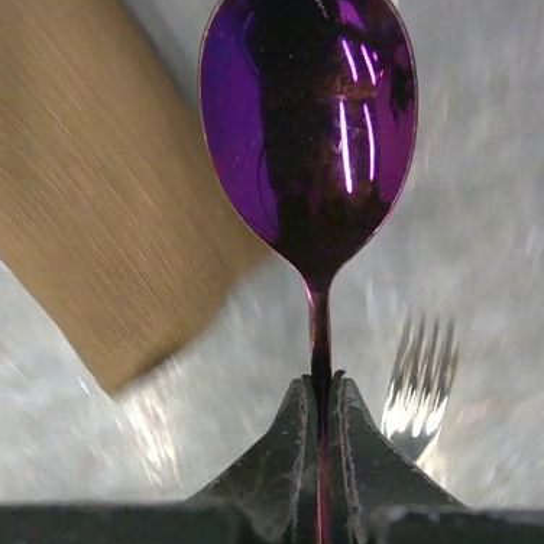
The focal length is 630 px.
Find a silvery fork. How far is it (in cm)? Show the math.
Location: (427, 353)
Edges: (389, 381), (449, 395)
Span in the image = √((449 − 389)² + (395 − 381)²) = 62 px
Physical span ≈ 2.4 cm
Distance from the camera = focal length × physical span / span in the image = 630 × 2.4 / 62 = 24.4 cm
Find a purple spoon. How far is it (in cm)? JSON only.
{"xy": [307, 78], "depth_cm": 10.8}
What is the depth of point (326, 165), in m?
0.114
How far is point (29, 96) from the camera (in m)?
0.196
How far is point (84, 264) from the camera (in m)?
0.205
